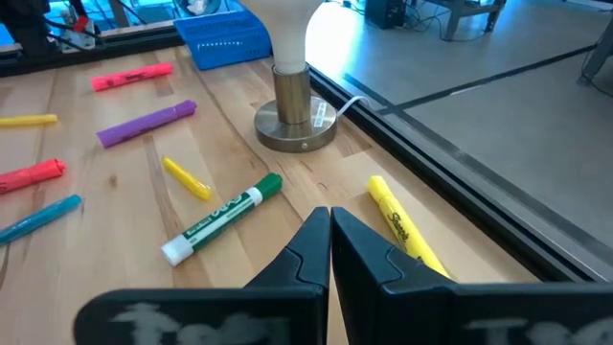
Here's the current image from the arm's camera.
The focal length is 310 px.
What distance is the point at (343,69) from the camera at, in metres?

2.557 metres

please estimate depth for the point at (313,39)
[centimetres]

308.8 centimetres

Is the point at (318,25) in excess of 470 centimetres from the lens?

No

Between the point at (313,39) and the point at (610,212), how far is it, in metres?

2.595 metres

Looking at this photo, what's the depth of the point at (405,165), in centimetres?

32.8 centimetres

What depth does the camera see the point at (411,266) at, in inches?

2.6 inches

